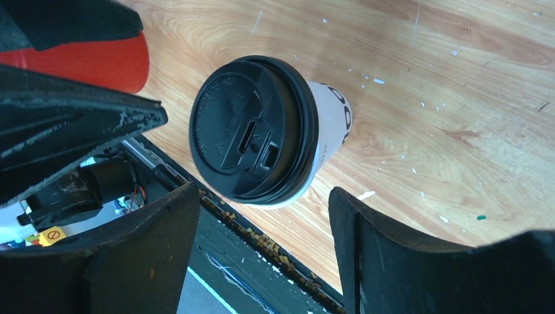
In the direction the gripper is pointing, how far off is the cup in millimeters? Around 22 millimeters forward.
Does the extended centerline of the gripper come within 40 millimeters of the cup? Yes
